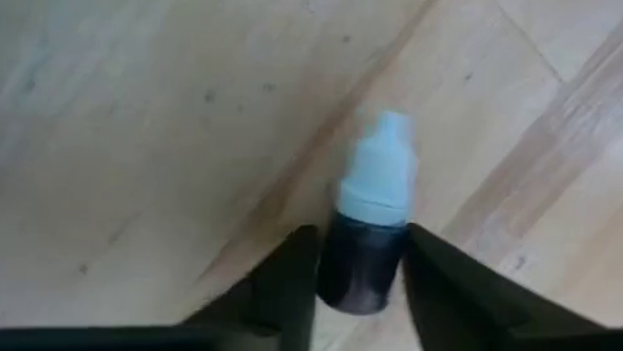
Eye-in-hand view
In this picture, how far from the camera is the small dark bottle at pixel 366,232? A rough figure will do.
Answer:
Roughly 9 cm.
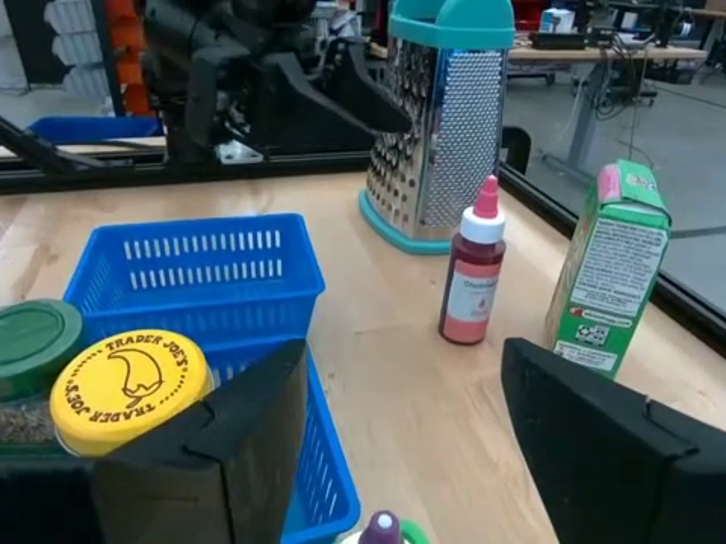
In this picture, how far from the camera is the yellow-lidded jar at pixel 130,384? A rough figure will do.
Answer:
Roughly 16 cm.
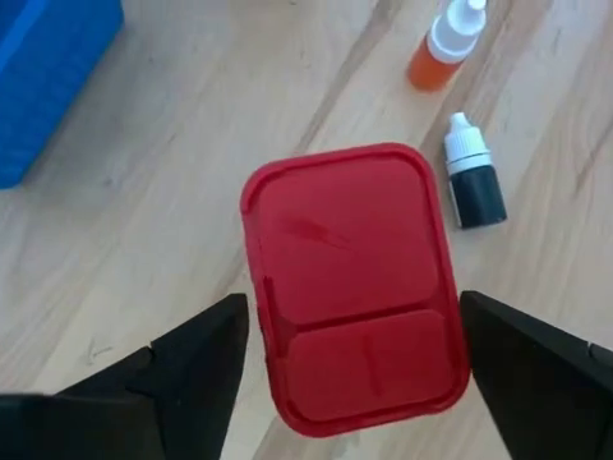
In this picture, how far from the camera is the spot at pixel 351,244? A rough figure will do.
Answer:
Roughly 9 cm.
